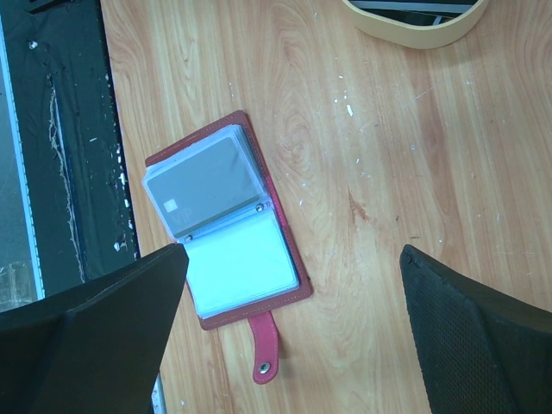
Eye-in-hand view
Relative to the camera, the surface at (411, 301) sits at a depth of 12.9cm.
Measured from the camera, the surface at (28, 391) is 7.1cm away.
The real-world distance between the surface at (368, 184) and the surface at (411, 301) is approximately 15.3cm.
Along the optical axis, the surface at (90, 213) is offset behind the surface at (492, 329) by 29.7cm.
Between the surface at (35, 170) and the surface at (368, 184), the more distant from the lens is the surface at (35, 170).
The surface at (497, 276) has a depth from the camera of 24.0cm.
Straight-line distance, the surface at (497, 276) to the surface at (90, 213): 35.4cm.
